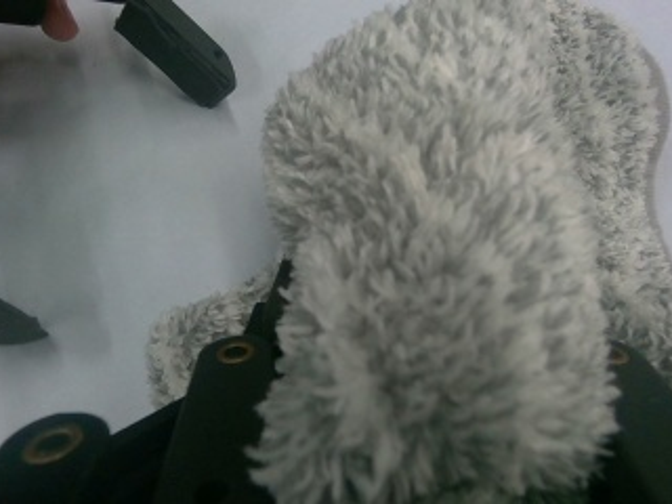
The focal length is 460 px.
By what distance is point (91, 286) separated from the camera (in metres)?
0.14

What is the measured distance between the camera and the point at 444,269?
0.06 m

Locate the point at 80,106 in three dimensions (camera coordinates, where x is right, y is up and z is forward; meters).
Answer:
(-0.097, 0.056, 0.177)

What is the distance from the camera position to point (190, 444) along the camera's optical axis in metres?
0.06

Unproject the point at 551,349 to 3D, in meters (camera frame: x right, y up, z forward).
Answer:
(0.028, -0.013, 0.059)

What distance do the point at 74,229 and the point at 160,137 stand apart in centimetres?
4.4

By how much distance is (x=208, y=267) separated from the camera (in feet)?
0.47

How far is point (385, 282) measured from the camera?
0.06m

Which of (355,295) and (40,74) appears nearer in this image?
(355,295)

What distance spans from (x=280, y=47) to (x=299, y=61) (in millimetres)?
12

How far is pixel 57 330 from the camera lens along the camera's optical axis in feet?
0.45

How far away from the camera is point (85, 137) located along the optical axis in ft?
0.56

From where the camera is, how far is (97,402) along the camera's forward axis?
12.4 cm

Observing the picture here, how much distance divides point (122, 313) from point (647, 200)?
0.16m

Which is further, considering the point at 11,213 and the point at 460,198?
the point at 11,213

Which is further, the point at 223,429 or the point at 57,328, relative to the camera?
the point at 57,328

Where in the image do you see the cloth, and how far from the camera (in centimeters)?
(454, 211), 6.7 centimeters

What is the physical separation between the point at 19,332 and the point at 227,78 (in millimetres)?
100
